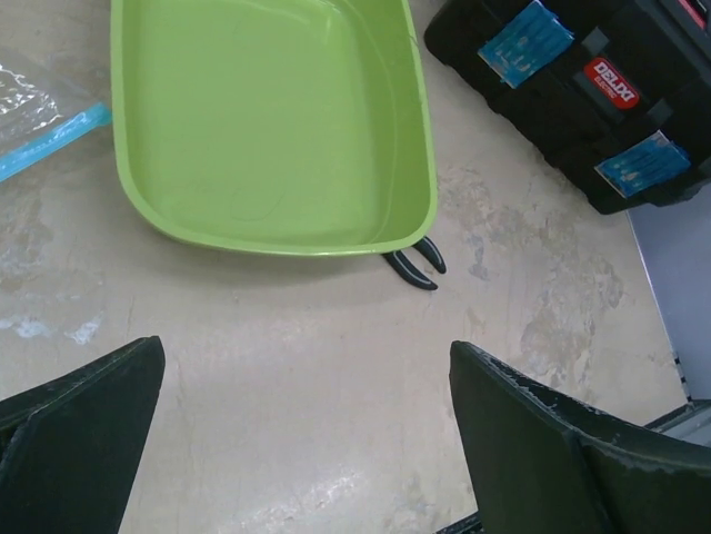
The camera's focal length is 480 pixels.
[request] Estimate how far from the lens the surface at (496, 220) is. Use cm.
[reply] The surface at (496, 220) sits about 62.4 centimeters away.
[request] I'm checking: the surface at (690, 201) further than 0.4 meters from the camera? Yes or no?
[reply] yes
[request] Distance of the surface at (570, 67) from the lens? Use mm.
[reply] Roughly 561 millimeters.
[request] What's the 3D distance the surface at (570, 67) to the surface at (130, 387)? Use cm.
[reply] Looks like 59.5 centimeters.
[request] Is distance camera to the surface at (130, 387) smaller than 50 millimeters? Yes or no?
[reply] no
